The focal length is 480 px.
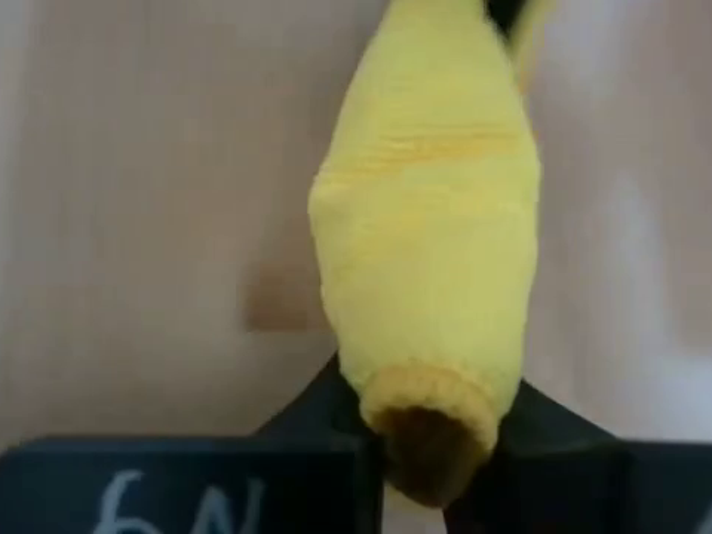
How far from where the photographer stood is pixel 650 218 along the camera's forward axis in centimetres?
16.6

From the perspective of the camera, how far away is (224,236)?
107 mm

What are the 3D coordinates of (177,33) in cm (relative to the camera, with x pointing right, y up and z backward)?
(-4.3, 5.6, -11.6)

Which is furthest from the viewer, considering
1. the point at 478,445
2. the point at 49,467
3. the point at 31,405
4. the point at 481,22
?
the point at 481,22

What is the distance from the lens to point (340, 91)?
129 mm

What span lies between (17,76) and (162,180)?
35mm

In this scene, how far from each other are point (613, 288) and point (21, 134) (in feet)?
0.527

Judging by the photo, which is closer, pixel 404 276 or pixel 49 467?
pixel 49 467

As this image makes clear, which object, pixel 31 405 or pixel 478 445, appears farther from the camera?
pixel 31 405

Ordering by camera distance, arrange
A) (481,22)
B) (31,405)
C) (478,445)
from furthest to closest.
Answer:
(481,22) → (31,405) → (478,445)

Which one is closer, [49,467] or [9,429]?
[49,467]

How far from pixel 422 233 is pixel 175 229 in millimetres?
54

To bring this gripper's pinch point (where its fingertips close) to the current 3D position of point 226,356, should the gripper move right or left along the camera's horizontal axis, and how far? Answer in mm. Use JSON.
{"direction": "left", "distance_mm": 37}

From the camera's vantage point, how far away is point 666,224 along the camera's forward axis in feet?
0.552

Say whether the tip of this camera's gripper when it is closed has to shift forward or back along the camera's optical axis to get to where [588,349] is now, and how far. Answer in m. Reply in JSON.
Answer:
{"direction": "forward", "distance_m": 0.031}

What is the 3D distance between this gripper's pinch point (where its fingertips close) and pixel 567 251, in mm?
71

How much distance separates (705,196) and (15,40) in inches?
8.63

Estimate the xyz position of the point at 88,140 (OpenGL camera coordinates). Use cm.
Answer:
(-5.6, 2.7, -10.2)

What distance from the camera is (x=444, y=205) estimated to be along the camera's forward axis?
0.084m

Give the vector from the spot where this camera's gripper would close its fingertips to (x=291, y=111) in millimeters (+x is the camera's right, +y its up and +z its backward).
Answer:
(-27, 58, -13)

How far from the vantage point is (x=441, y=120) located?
0.297 ft

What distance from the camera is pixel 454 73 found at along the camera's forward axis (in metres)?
0.096

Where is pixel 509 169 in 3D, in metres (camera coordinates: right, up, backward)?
(0.027, 0.017, -0.087)

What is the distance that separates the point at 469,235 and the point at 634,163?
122 millimetres

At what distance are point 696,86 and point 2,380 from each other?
25.2 cm

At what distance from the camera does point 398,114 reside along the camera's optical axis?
0.090 metres

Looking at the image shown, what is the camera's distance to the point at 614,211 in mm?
160
